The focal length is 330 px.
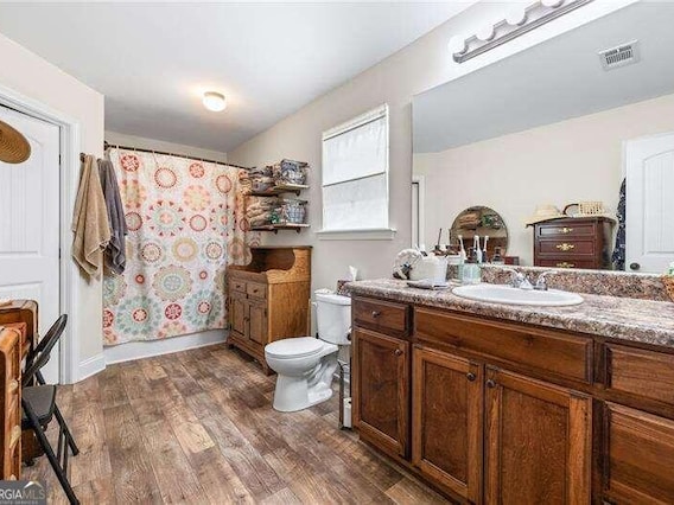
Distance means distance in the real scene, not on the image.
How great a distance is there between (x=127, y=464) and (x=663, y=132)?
2764mm

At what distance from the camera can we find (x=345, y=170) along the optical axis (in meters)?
2.59

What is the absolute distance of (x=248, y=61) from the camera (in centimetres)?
238

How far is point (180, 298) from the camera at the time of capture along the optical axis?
11.2 ft

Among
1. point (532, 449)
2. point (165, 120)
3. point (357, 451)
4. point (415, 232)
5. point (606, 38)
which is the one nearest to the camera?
point (532, 449)

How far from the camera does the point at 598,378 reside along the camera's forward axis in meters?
0.91

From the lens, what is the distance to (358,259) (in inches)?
99.0

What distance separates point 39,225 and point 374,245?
243 cm

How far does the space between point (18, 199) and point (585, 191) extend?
11.2 ft

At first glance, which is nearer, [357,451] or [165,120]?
[357,451]

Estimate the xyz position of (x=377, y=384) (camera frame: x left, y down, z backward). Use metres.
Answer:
(-0.21, 0.67, -1.64)

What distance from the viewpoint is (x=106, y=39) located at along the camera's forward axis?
2.19 meters

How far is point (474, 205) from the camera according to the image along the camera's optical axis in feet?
5.75

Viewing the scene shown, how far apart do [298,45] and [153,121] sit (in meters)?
2.17

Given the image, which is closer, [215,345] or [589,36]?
[589,36]

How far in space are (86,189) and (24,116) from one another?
568mm

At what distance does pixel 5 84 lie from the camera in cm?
221

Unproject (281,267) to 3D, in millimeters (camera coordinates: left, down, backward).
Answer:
(563, 154, -3442)

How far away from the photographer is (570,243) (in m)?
1.41

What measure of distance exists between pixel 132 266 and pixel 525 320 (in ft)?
10.9

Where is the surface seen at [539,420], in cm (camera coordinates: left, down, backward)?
(-66, 55, -104)

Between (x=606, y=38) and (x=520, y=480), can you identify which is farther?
(x=606, y=38)

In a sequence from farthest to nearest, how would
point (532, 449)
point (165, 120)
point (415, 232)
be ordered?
point (165, 120), point (415, 232), point (532, 449)
